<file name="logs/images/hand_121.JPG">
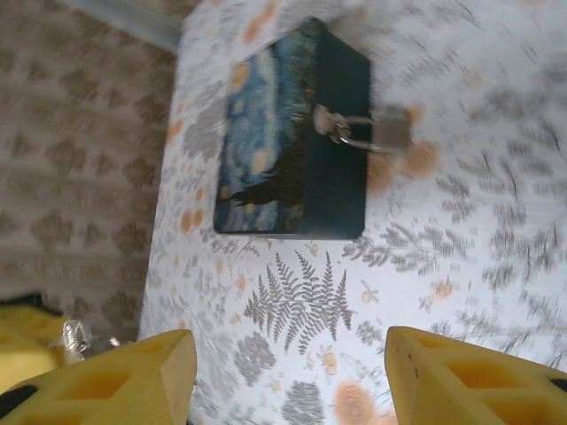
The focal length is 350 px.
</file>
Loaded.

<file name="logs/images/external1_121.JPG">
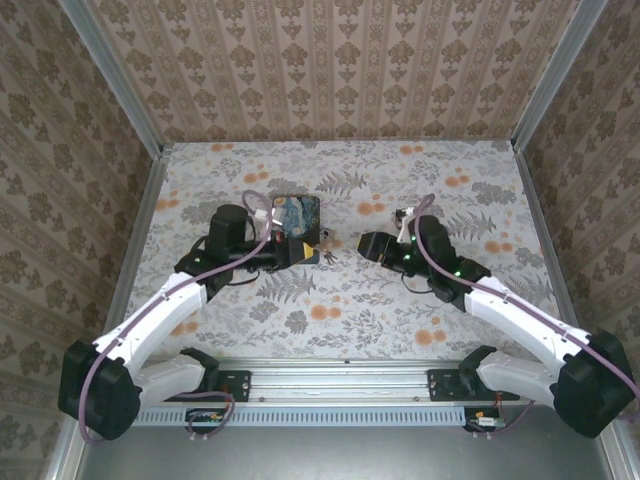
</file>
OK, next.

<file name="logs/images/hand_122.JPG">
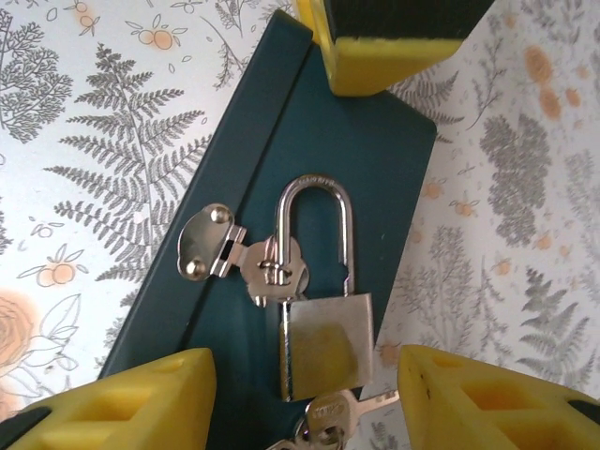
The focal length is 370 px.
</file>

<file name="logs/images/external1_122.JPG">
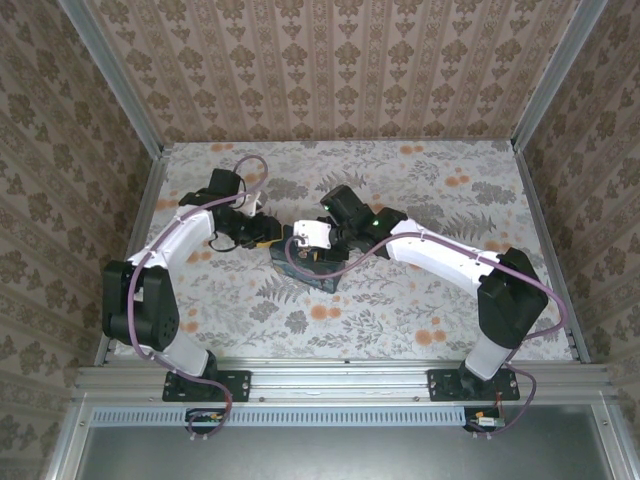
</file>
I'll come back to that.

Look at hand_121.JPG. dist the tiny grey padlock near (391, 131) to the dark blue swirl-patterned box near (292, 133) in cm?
As the crow flies, the tiny grey padlock near (391, 131) to the dark blue swirl-patterned box near (292, 133) is 7.6 cm.

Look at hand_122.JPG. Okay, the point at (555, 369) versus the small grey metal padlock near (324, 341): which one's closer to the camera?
In the comparison between the point at (555, 369) and the small grey metal padlock near (324, 341), the closer to the camera is the small grey metal padlock near (324, 341).

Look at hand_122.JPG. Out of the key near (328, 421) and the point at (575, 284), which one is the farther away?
Of the key near (328, 421) and the point at (575, 284), the one farther from the camera is the point at (575, 284).

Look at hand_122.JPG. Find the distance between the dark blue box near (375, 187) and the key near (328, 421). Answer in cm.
The distance separating the dark blue box near (375, 187) and the key near (328, 421) is roughly 7.9 cm.

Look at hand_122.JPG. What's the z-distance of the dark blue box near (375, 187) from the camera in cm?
Looking through the camera, the dark blue box near (375, 187) is about 13.1 cm away.

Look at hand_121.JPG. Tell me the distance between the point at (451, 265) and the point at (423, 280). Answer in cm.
The point at (451, 265) and the point at (423, 280) sit about 2.3 cm from each other.

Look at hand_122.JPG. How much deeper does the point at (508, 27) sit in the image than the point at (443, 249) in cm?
Depth-wise, the point at (508, 27) exceeds the point at (443, 249) by 6.4 cm.

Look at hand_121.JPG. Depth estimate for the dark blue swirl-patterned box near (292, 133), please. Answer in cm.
Looking through the camera, the dark blue swirl-patterned box near (292, 133) is about 26.6 cm away.

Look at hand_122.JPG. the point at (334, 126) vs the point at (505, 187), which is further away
Of the point at (334, 126) and the point at (505, 187), the more remote from the camera is the point at (505, 187).

